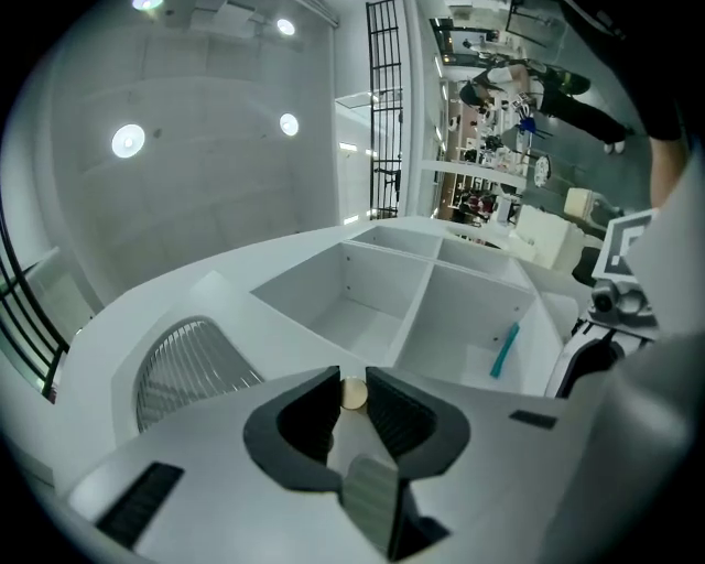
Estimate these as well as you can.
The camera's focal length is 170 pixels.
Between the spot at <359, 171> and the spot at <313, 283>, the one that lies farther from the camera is the spot at <359, 171>.
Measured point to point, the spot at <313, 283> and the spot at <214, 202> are 486 cm apart.
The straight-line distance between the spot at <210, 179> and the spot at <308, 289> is 495 cm.
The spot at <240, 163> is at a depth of 339 cm.
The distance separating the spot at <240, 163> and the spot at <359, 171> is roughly 374 cm.
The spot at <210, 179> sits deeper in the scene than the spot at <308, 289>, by 248 cm.
